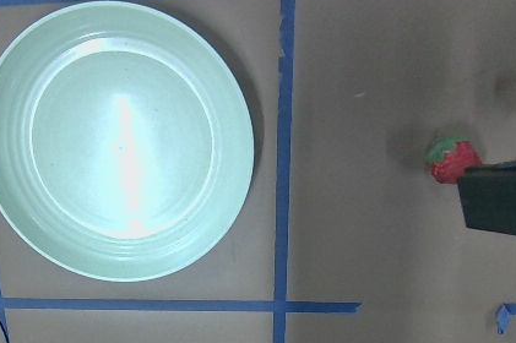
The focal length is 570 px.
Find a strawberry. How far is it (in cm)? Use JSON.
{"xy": [449, 157], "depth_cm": 37.8}
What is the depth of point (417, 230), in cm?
42.5
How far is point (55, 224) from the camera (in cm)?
44.3
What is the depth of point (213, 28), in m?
0.390
